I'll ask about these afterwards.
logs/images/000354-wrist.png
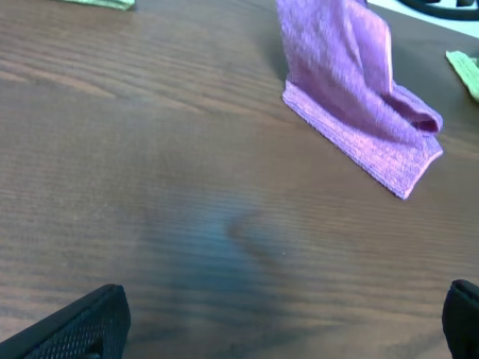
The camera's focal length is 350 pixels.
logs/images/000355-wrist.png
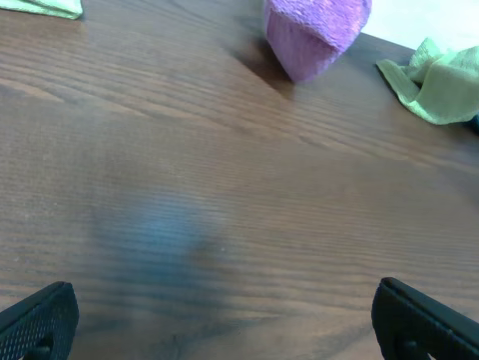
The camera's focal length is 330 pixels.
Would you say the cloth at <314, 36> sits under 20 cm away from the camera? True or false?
False.
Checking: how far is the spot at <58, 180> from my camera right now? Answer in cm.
23.1 cm.
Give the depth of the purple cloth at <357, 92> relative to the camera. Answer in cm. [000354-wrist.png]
30.0 cm.
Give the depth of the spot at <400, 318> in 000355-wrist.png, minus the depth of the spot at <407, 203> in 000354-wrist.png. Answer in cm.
-22.4 cm.
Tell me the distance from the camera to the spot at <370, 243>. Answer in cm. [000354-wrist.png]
27.1 cm.
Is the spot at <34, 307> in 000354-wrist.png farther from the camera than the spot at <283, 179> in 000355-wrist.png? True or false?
False.
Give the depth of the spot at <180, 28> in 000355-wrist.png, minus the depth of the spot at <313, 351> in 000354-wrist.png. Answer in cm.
20.5 cm.
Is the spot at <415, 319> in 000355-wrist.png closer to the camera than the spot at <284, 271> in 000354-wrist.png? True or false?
True.
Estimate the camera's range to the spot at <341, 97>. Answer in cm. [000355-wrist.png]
46.4 cm.
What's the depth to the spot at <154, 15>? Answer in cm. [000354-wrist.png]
38.5 cm.
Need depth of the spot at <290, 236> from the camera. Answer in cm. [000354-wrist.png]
25.9 cm.
